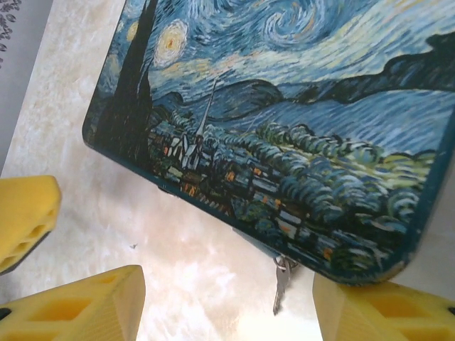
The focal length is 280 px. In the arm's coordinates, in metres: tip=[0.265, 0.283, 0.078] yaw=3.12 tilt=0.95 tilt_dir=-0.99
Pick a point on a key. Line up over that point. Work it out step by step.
Key: pixel (283, 266)
Where the gripper would land: (308, 269)
Offset right in the picture ~ -0.015 m
Offset up in the picture ~ 0.002 m
Picture right, in the arm's axes = (cos(yaw), sin(yaw)) = (cos(3.12), sin(3.12)) = (-1.000, 0.022)
Picture up, in the arm's axes = (-sin(yaw), cos(yaw)) = (-0.022, -1.000)
Move = offset right * picture right + offset up * picture up = -0.015 * (-1.000, 0.022) + 0.002 * (-0.022, -1.000) = (0.015, -0.002) m
Goal = tip + move = (0.265, 0.283) + (0.015, -0.002) = (0.280, 0.281) m
Distance to move = sqrt(0.015**2 + (-0.002)**2) = 0.015 m
Lined up before moving (within 0.02 m)? 0.015 < 0.02, so yes
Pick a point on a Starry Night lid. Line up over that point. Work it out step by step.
Starry Night lid: pixel (296, 117)
Where the gripper would land: (308, 269)
Offset right in the picture ~ 0.031 m (measured in the arm's xy plane; from this camera angle, the point appears left of the landing spot)
Offset up in the picture ~ 0.047 m
Picture right, in the arm's axes = (cos(yaw), sin(yaw)) = (cos(3.12), sin(3.12)) = (-1.000, 0.022)
Picture up, in the arm's axes = (-sin(yaw), cos(yaw)) = (-0.022, -1.000)
Move = offset right * picture right + offset up * picture up = 0.031 * (-1.000, 0.022) + 0.047 * (-0.022, -1.000) = (-0.032, -0.046) m
Goal = tip + move = (0.265, 0.283) + (-0.032, -0.046) = (0.233, 0.237) m
Distance to move = sqrt((-0.032)**2 + (-0.046)**2) = 0.056 m
Lined up before moving (within 0.02 m)? 0.056 >= 0.02, so no
